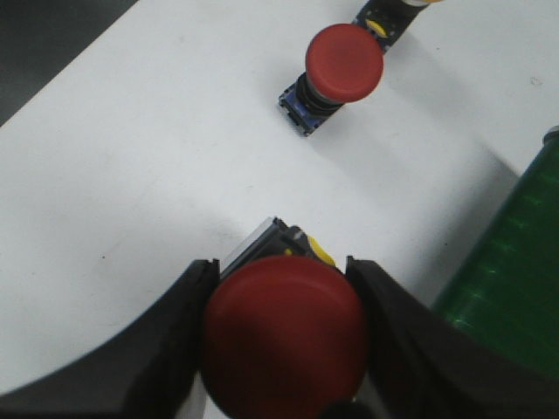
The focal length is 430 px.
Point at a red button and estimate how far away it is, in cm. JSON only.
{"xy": [284, 337], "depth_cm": 9.3}
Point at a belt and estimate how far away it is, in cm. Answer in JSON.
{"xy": [515, 262], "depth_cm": 21.1}
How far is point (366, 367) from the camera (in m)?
0.099
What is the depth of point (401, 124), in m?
0.288
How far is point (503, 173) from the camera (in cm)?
29.7
